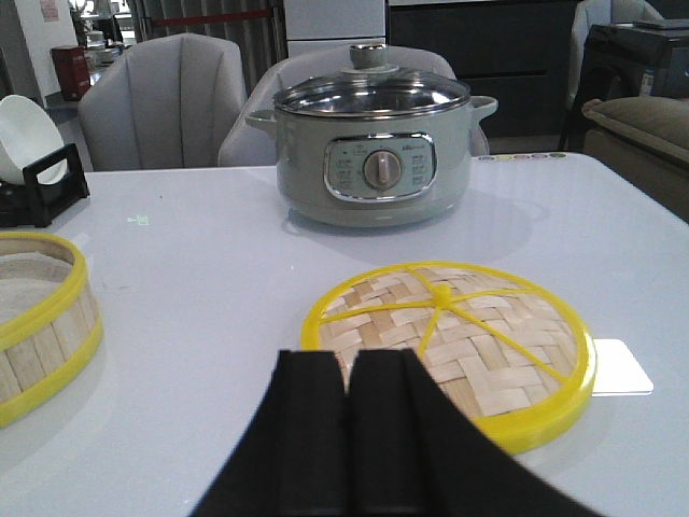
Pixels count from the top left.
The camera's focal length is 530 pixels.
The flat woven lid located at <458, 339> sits 368 mm from the camera.
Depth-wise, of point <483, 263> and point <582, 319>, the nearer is point <582, 319>.
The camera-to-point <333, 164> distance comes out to 563 mm.
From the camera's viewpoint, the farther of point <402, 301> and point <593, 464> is point <402, 301>.
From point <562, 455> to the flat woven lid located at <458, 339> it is 92 mm.
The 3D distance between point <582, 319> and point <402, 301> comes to 158 mm.
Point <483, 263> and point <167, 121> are 1205 mm apart.
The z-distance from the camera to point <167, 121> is 1498 mm.
